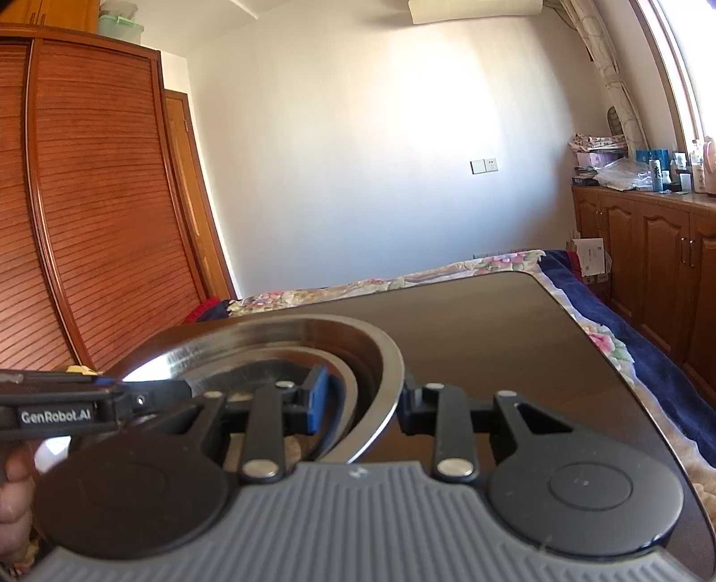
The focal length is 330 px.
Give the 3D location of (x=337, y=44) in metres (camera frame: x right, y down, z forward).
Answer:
(-0.160, -1.681, 1.765)

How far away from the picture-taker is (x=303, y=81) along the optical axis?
6.214 ft

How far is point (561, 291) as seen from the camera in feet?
3.03

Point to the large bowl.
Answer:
(384, 358)

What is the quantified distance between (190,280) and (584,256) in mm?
2088

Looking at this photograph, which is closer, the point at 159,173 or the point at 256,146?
the point at 159,173

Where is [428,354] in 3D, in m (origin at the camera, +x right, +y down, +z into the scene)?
(0.062, 0.056, 0.296)

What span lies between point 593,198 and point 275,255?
2145 millimetres

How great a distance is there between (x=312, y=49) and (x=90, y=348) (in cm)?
217.4

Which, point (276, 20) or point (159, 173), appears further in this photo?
point (276, 20)

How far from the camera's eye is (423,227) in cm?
207.6

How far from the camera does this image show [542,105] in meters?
1.64

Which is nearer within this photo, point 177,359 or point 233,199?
point 177,359

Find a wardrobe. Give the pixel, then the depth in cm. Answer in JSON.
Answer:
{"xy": [89, 223], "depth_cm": 81.8}

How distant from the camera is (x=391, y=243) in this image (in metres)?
2.15

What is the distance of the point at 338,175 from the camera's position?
6.795 ft

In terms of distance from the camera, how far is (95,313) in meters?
0.82

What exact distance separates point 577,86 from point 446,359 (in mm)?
2331

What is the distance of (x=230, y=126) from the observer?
208.5 centimetres
